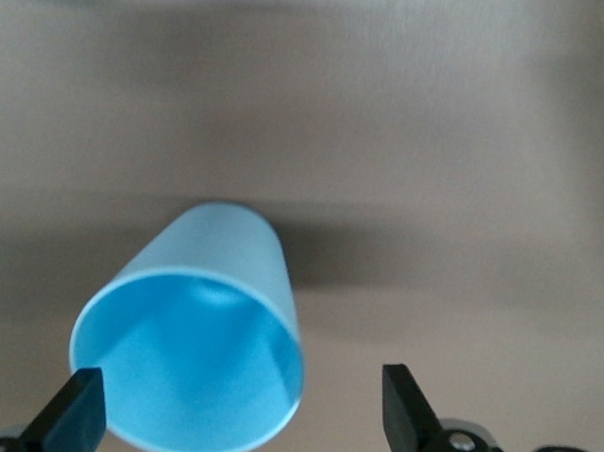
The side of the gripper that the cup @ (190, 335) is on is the left.
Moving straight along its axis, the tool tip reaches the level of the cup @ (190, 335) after 5 cm.
